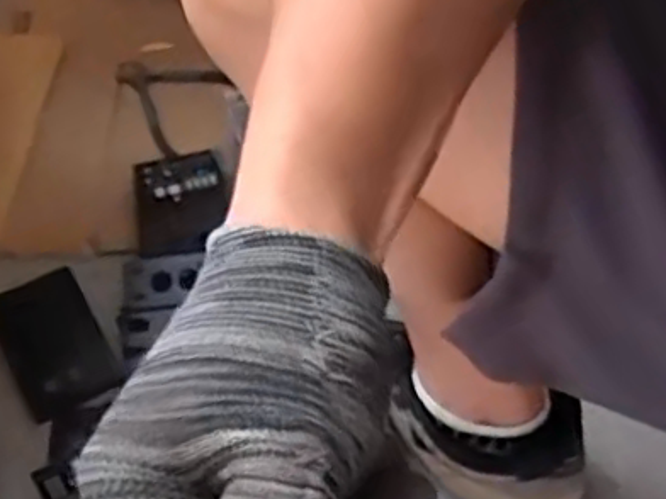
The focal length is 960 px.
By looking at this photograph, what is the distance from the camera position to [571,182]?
1.481 feet

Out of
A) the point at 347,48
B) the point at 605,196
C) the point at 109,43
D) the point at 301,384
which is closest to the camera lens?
the point at 301,384

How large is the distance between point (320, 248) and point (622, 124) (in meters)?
0.228

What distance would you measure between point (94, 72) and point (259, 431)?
2.652 feet

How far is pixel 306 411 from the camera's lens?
237 mm

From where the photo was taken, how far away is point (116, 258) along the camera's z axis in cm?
88.8

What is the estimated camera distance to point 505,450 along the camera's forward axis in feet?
2.258

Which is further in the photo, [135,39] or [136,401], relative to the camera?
[135,39]

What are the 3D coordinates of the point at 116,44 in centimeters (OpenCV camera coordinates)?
(-22.7, -21.4, 98.9)

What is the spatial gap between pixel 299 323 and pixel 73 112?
0.757 m

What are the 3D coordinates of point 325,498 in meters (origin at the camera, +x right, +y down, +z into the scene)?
(-0.002, 0.058, 0.221)

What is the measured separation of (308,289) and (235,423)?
4.4 cm

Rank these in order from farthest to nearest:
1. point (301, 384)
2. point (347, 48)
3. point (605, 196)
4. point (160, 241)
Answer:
point (160, 241), point (605, 196), point (347, 48), point (301, 384)

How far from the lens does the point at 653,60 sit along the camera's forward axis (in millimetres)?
442

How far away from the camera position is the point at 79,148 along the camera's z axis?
938 mm

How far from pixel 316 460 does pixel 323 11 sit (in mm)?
152

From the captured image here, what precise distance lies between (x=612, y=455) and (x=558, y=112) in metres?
0.404

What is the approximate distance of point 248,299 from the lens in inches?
10.04

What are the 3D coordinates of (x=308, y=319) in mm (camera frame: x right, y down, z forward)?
(-7, 18, 252)

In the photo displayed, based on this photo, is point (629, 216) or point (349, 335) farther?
point (629, 216)

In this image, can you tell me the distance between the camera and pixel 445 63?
0.335m

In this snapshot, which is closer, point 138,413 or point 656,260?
point 138,413

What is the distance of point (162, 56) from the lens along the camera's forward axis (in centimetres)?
98.7
